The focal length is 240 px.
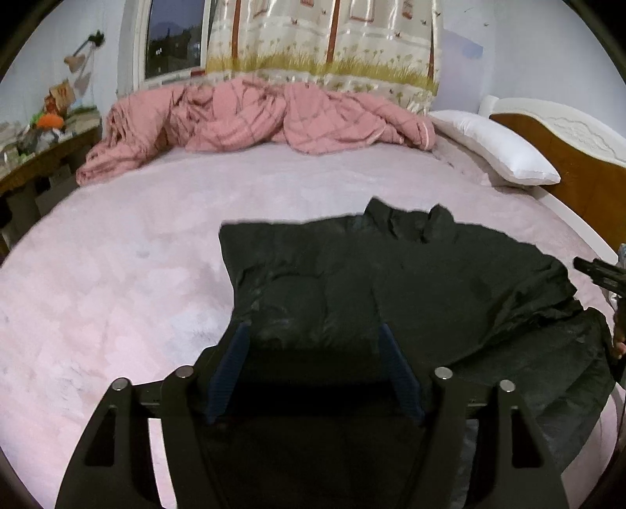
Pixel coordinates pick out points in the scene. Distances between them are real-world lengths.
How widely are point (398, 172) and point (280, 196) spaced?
0.398 m

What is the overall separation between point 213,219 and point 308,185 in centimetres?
23.0

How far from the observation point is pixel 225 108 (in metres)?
0.727

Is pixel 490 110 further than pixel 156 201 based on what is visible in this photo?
Yes

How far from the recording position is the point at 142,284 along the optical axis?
0.816 feet

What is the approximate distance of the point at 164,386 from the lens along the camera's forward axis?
0.062m

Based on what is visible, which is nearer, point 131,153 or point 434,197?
point 434,197

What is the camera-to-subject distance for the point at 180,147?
2.679 ft

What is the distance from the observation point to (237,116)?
0.728 metres

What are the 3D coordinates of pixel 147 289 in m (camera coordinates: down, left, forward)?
(0.034, 0.199, 0.242)

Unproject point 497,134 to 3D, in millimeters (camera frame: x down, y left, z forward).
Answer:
(-504, -735, 641)

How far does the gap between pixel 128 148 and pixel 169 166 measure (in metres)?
0.218

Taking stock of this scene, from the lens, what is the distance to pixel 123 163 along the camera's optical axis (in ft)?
1.956

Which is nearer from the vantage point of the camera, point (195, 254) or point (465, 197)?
point (195, 254)

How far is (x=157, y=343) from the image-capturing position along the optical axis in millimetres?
191

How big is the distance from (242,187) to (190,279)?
292 mm

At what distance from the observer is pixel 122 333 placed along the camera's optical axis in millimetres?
190
